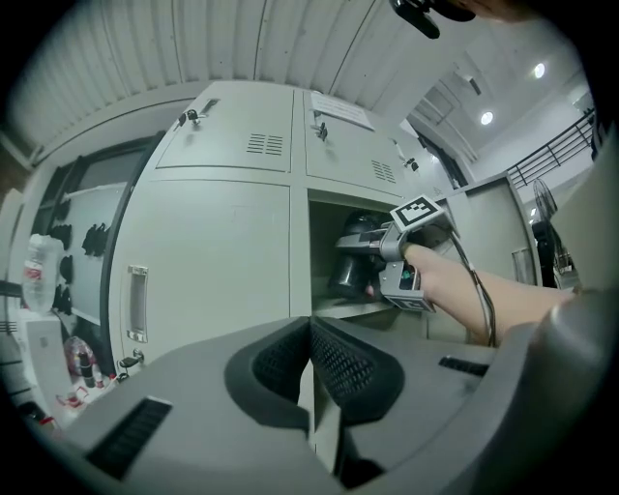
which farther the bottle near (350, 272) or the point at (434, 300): the bottle near (350, 272)
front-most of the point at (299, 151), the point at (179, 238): the point at (179, 238)
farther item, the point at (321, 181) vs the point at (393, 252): the point at (321, 181)
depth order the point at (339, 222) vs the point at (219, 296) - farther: the point at (339, 222)
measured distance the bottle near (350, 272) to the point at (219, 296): 20.9 cm
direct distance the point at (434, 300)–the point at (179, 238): 37.0 cm
